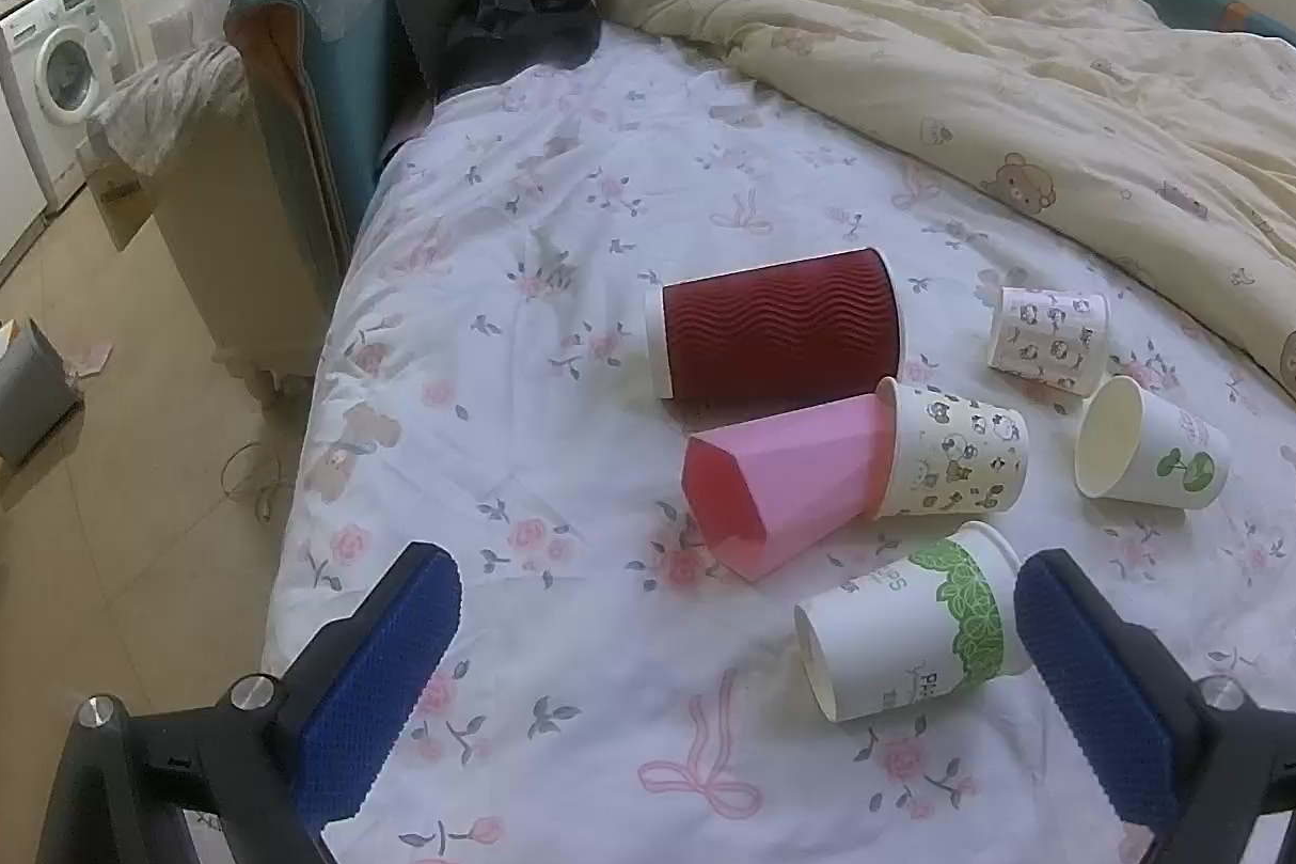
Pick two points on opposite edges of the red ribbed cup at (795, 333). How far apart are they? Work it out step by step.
True span ≈ 12.7 cm
Endpoints: (651, 360), (898, 315)
Span in the image = sqrt((898 - 651)^2 + (360 - 315)^2) = 251 px
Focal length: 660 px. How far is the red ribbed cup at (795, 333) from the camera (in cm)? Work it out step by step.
Distance from the camera = focal length * true span / span in the image = 660 * 12.7 / 251 = 33.4 cm
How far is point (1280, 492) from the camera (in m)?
0.321
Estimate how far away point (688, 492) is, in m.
0.305
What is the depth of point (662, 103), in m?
0.624
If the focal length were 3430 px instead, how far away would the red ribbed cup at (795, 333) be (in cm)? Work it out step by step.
Distance from the camera = focal length * true span / span in the image = 3430 * 12.7 / 251 = 173.5 cm
